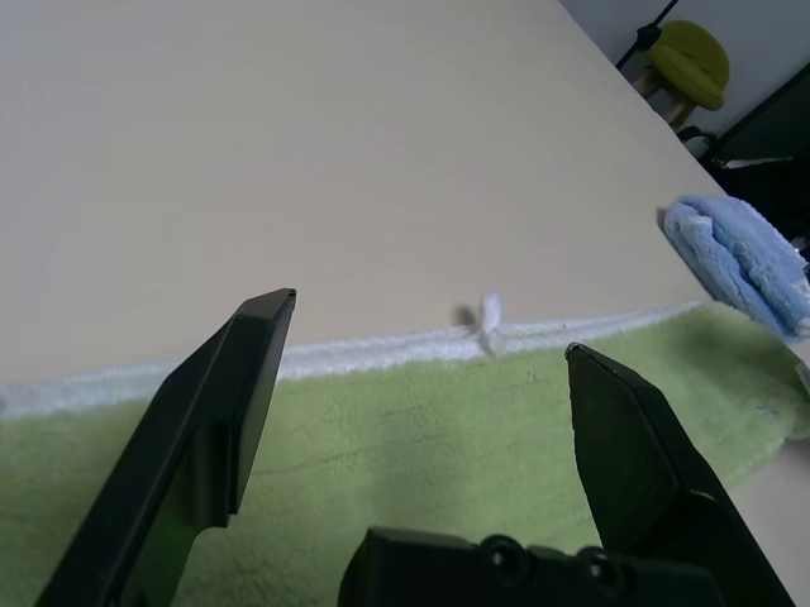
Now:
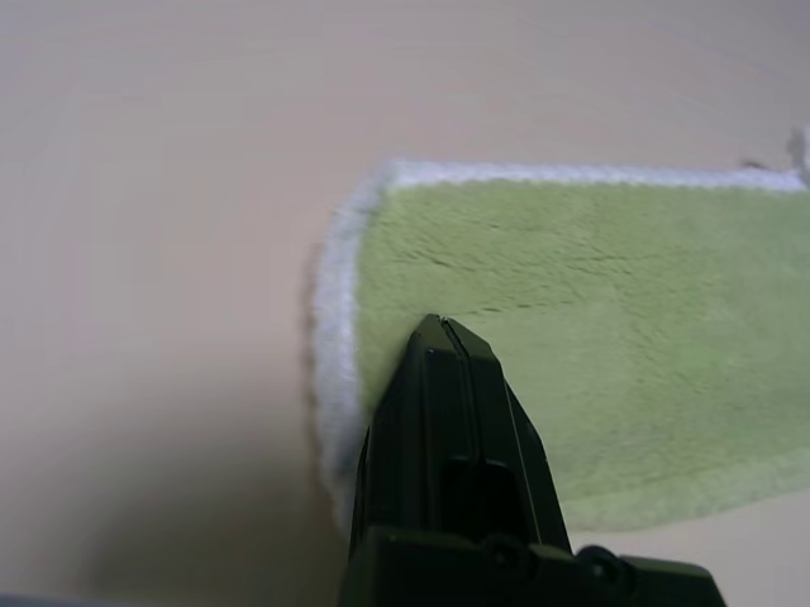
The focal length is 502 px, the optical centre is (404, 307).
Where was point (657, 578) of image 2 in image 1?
on the gripper
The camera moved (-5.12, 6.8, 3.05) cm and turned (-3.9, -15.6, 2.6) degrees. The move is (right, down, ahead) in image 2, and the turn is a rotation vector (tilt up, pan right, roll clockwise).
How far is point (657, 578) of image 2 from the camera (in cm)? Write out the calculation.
In image 1: it moves with the camera, so can't triangulate
Estimated depth ≈ 7.3 cm
